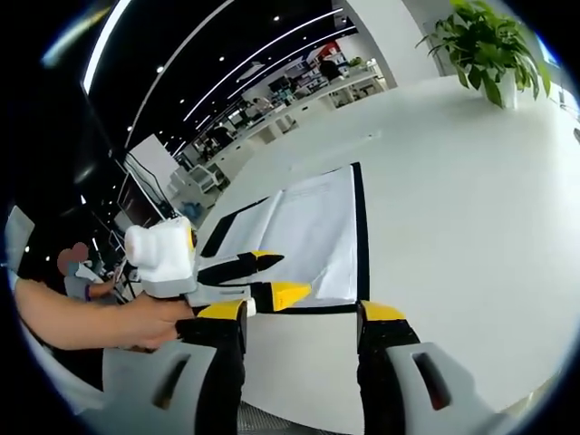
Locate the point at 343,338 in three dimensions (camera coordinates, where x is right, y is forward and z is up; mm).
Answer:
(49, 172, -124)

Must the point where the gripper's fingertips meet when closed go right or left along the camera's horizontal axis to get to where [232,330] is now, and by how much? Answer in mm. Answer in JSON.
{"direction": "left", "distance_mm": 33}

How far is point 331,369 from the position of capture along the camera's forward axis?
15.2cm

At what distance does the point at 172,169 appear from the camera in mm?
3682

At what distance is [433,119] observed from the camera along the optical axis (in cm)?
35.8

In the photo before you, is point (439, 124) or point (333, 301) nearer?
point (333, 301)

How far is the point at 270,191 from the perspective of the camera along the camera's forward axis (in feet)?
1.822

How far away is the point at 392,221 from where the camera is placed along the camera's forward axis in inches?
9.60

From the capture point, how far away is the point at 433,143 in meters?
0.297

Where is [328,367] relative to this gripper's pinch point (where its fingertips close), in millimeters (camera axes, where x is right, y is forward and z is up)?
(28, 30, -90)

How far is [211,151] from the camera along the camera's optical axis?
441.3 cm

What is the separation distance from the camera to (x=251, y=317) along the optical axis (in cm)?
26.0

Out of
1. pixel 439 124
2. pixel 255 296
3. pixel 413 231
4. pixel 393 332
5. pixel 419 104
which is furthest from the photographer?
pixel 419 104

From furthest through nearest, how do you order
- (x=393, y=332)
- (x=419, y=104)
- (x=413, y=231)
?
(x=419, y=104), (x=413, y=231), (x=393, y=332)

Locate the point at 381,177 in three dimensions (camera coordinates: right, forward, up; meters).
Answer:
(0.152, 0.322, 0.081)

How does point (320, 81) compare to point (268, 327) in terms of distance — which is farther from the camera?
point (320, 81)

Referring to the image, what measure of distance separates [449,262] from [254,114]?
18.688 feet

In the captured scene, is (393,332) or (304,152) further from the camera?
(304,152)

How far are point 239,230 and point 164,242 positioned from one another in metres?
0.329

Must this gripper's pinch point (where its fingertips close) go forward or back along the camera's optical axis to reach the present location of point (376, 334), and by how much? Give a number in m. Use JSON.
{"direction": "back", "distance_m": 0.055}

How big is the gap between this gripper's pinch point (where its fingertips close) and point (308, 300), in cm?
10.1

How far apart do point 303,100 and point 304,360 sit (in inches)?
119.70

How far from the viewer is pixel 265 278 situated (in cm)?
28.9

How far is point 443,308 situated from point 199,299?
0.242 meters

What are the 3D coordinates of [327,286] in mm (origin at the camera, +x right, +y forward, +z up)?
(35, 216, -77)

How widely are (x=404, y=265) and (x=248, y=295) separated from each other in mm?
175

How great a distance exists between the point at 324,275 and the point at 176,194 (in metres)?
4.404
